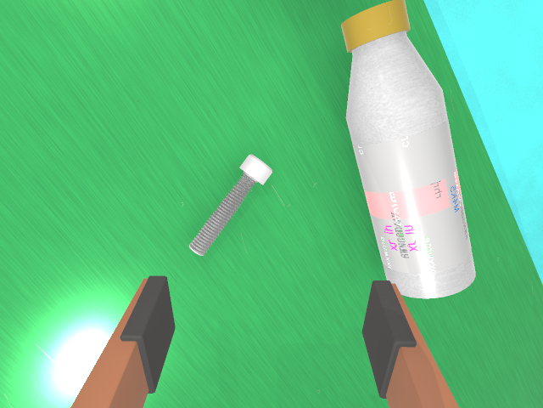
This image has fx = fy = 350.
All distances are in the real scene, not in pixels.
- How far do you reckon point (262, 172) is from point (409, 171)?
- Around 0.071 m
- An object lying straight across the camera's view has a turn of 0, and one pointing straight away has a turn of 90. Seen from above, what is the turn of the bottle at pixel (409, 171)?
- Around 72 degrees
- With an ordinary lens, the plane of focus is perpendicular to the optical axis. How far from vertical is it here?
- Around 74 degrees
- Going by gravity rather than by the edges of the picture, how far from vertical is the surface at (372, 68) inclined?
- Around 38 degrees
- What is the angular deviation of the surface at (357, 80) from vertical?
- Around 11 degrees
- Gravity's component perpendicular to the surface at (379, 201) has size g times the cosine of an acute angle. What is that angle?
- Around 72 degrees
